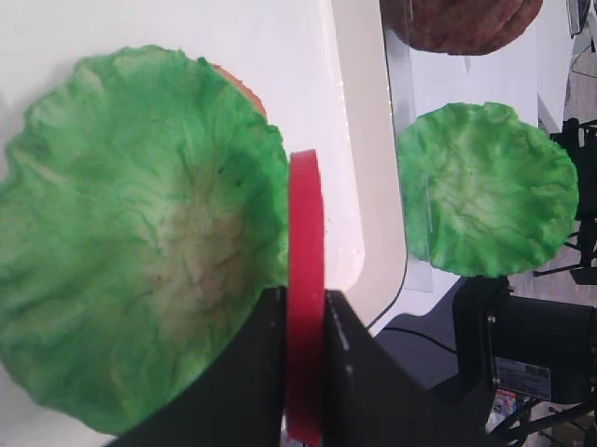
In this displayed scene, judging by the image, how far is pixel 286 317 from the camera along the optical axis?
4.00 inches

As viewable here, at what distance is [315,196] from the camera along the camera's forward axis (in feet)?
0.330

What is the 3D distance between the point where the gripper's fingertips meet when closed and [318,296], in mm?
26

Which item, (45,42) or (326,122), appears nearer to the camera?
(45,42)

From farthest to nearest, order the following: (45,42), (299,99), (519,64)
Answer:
(519,64), (299,99), (45,42)

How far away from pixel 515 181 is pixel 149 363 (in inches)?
9.24

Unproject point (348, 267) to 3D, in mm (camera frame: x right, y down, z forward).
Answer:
(29, 38, 272)

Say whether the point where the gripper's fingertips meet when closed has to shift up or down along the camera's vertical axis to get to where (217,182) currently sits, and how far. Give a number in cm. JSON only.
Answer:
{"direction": "up", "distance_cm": 3.5}

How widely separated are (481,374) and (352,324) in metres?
0.424

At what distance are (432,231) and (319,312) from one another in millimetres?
237

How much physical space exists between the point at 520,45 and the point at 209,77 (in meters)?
0.511

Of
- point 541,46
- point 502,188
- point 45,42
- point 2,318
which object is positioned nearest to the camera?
point 2,318

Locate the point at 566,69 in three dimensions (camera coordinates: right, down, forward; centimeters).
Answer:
(57.9, -29.1, 100.0)

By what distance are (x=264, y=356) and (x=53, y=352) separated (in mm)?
69

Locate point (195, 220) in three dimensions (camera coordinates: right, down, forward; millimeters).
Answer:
(-36, 6, 157)

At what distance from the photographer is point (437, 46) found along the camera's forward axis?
25.5cm

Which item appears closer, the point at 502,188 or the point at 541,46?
the point at 502,188

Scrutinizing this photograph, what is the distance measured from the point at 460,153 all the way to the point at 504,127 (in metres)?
0.030

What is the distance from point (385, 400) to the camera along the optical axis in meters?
0.069

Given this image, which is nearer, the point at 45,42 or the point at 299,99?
the point at 45,42

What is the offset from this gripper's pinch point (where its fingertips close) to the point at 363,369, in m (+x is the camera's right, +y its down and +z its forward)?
(0.010, 0.001, -0.042)

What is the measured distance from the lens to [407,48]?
0.868 ft

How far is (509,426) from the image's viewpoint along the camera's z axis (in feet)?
1.547

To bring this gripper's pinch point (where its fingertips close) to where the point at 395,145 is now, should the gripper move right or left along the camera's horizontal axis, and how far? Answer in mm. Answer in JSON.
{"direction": "right", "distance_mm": 53}

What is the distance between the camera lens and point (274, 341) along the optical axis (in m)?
0.090

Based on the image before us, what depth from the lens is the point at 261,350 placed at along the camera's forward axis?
0.281ft

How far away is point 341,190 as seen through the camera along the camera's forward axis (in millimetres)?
264
